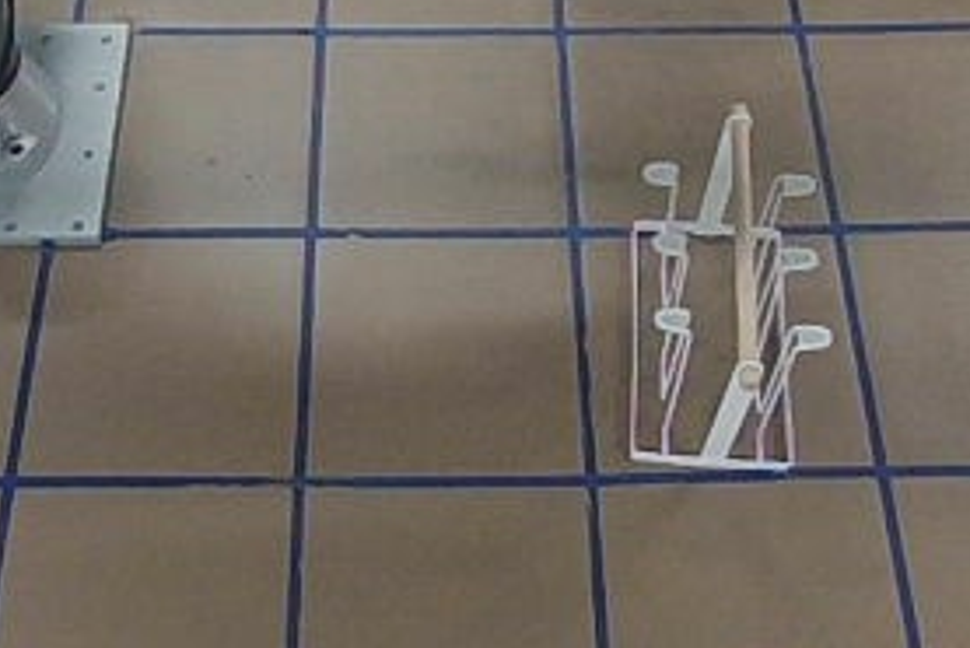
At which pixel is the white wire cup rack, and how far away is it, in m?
(709, 334), 1.119 m
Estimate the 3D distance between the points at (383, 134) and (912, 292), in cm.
50.4
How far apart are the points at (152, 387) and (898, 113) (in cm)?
74.2
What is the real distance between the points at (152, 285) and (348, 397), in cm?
21.0
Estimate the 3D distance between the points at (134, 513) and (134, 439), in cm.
6.4
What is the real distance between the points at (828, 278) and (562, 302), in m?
0.238
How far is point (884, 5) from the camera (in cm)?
130.7
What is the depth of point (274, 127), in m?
1.240
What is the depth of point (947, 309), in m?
1.136
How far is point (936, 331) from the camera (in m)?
1.123
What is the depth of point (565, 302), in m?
1.143
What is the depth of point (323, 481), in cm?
106.1
